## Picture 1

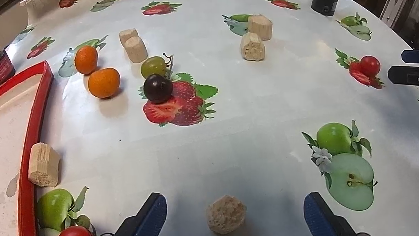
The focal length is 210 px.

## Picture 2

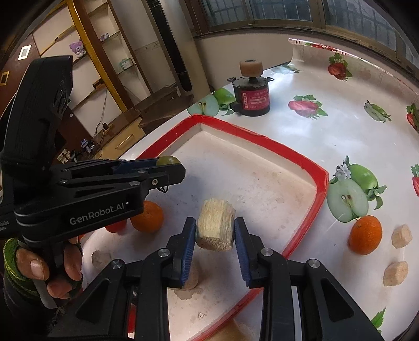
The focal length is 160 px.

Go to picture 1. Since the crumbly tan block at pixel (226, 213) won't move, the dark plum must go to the right in the image to meet it.
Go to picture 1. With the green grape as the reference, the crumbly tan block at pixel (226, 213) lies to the right in the picture.
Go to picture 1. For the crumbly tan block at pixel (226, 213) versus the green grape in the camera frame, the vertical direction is down.
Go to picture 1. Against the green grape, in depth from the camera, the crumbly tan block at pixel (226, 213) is closer.
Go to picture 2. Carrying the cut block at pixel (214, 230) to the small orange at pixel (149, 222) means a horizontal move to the left in the frame.
